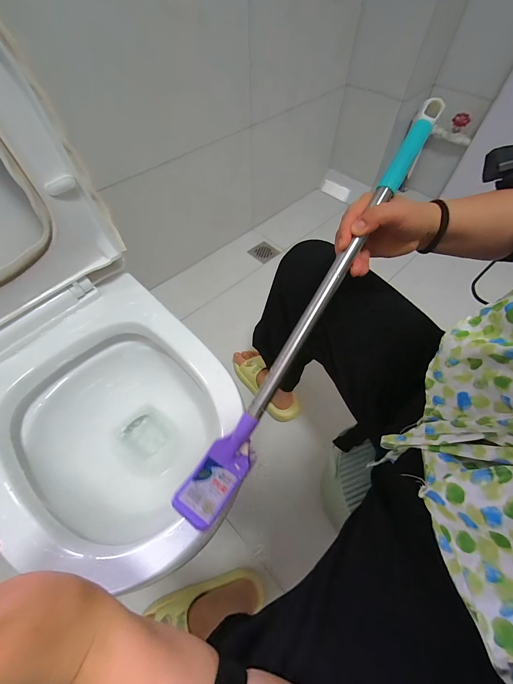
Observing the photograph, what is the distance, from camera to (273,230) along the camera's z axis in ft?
4.59

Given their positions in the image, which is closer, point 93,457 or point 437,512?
point 437,512

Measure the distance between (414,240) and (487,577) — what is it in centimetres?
32.1

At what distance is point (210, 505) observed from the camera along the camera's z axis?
0.31 meters

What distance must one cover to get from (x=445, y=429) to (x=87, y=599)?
26.9cm

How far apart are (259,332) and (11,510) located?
0.54 m

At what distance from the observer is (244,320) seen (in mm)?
1058

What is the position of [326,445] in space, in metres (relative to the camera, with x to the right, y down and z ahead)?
(0.197, 0.290, 0.802)

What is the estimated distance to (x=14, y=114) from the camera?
340 millimetres

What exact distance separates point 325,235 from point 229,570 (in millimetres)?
1251

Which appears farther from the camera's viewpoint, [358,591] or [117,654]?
[358,591]

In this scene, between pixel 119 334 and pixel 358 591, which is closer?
pixel 358 591

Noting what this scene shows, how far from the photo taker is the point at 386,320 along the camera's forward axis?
0.52 metres

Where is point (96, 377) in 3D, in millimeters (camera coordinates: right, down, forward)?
(-313, 70, 558)

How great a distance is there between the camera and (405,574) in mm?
302

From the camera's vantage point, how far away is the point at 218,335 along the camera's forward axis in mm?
1051

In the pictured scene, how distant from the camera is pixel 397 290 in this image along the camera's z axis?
1.648 ft

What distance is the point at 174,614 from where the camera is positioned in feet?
1.75

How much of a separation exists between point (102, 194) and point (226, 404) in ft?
4.02

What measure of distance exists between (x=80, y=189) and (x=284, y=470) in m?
0.75

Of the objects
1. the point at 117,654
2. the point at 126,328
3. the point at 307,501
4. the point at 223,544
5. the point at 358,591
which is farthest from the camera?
the point at 307,501

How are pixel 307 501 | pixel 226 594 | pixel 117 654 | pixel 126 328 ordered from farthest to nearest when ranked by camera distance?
pixel 307 501 → pixel 226 594 → pixel 126 328 → pixel 117 654

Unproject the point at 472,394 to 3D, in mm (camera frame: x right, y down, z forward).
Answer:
(170, 41, 224)
